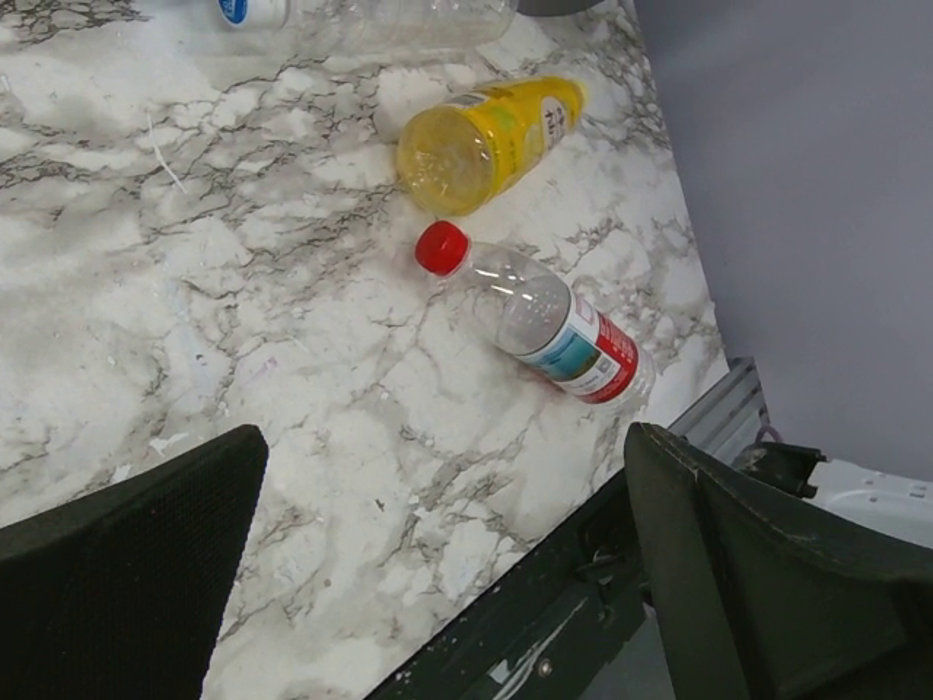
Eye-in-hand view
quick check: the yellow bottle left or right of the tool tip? Right.
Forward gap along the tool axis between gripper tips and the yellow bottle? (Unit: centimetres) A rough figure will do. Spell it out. Twenty-six centimetres.
